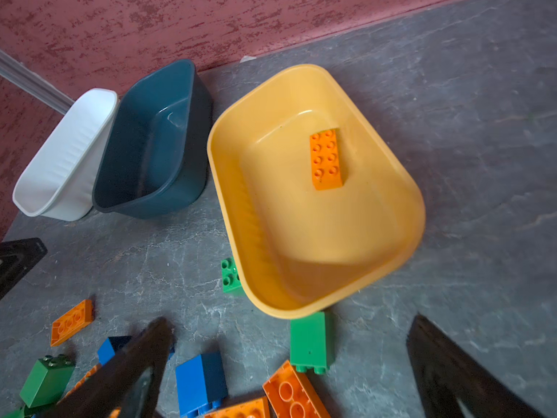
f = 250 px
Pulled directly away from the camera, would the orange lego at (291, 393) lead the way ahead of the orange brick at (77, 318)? no
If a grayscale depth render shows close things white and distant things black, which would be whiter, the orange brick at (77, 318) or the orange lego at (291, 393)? the orange lego
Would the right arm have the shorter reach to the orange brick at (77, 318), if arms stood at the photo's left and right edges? no
